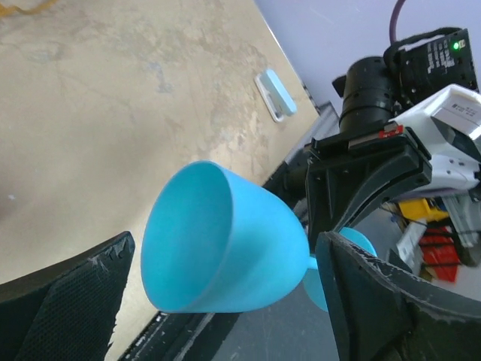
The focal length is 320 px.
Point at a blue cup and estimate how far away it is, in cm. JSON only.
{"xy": [226, 259], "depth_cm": 14.9}
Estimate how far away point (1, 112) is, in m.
0.37
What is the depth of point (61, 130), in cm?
41.1
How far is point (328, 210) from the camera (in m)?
0.30
